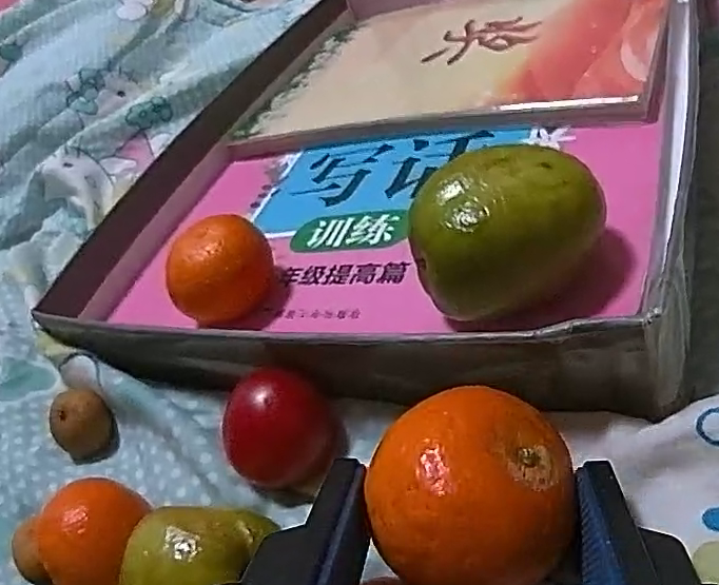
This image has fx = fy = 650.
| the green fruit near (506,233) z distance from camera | 15.0 cm |
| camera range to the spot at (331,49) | 36.6 cm |
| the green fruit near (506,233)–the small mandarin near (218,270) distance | 10.0 cm |
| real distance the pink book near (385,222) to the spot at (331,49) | 18.3 cm |
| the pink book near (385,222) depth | 22.8 cm |
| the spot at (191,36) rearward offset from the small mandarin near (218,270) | 35.1 cm |
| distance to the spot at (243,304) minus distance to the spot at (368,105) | -7.4 cm |
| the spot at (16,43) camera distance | 52.2 cm |
